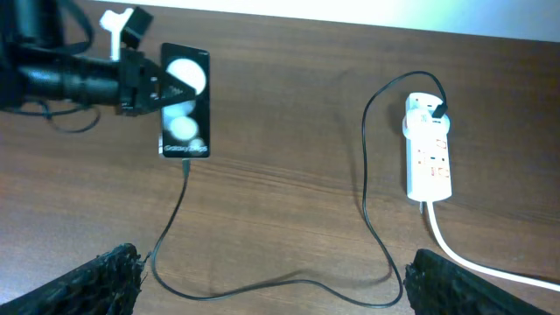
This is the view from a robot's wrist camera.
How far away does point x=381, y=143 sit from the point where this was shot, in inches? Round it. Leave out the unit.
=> 21
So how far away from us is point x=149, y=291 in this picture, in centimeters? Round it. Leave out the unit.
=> 43
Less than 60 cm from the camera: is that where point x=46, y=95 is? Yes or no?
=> yes
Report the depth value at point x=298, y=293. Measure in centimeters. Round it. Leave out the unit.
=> 42
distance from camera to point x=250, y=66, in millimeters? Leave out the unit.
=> 610
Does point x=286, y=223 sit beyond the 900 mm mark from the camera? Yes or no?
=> no
